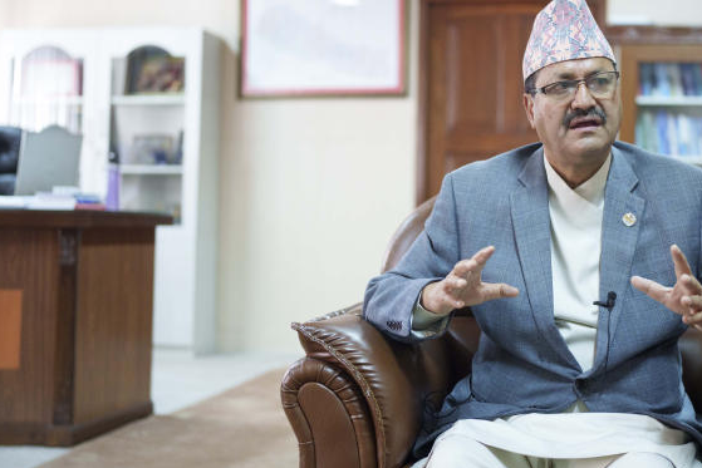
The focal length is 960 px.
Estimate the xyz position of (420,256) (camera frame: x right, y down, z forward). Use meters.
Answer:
(0.14, 0.04, 1.92)

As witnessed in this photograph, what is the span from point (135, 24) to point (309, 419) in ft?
15.6

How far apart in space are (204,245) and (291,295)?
593 millimetres

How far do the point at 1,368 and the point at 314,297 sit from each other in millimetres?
2488

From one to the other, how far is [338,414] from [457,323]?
560 millimetres

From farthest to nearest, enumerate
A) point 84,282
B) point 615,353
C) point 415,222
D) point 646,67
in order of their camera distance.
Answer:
1. point 646,67
2. point 84,282
3. point 415,222
4. point 615,353

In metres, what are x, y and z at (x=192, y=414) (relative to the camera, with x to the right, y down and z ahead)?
(-0.63, 0.73, 4.03)

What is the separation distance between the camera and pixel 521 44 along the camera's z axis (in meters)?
5.40

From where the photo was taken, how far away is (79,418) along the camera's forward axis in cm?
354

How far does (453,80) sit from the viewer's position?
5547 mm

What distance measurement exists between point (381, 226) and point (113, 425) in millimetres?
2316

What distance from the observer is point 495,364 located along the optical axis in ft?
6.07

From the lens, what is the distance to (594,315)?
1.81 metres

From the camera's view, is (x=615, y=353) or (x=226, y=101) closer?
(x=615, y=353)

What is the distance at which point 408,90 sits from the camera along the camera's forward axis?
5576 mm

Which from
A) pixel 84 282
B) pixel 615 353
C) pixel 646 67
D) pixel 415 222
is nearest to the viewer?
pixel 615 353

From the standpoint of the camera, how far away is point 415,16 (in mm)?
5545

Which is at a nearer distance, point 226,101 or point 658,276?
point 658,276

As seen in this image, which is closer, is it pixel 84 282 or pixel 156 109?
pixel 84 282

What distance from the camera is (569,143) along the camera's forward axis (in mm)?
1812

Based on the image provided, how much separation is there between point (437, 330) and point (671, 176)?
55 centimetres

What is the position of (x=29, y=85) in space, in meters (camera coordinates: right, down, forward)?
(-1.91, -0.89, 5.92)

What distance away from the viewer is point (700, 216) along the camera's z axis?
1.81 metres
